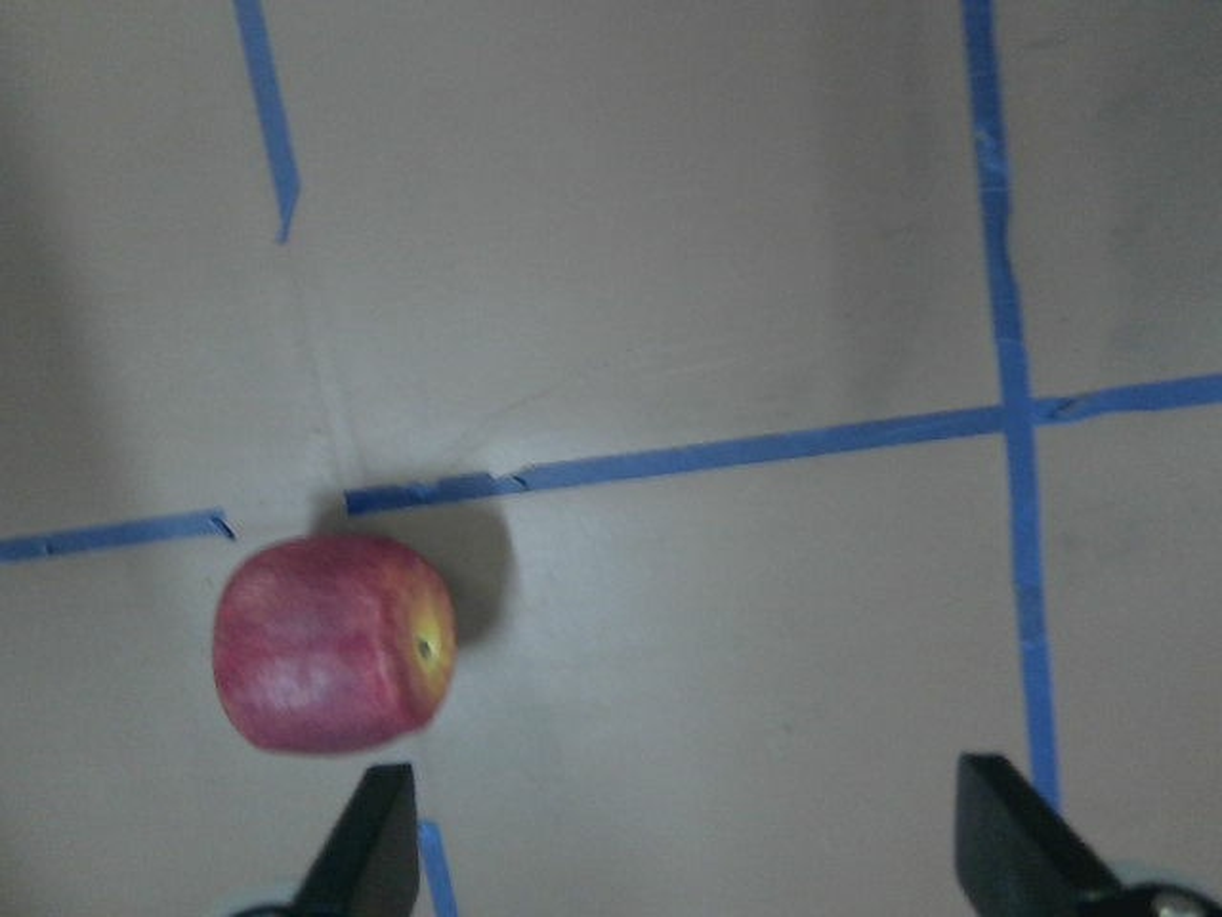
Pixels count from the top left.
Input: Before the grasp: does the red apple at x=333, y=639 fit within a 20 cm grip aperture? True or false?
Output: true
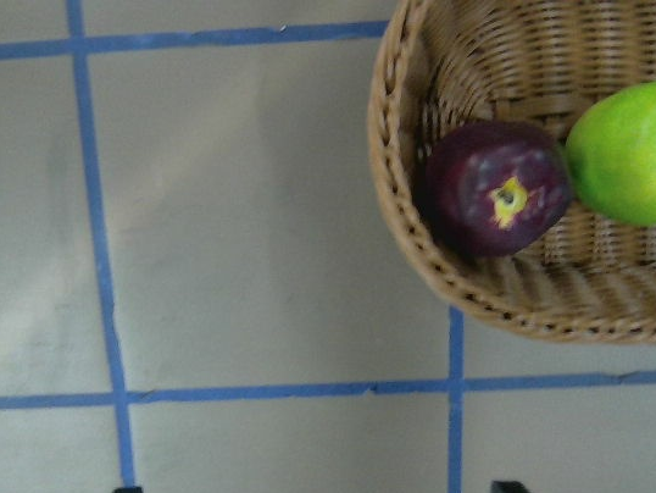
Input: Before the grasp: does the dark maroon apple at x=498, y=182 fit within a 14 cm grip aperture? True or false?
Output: true
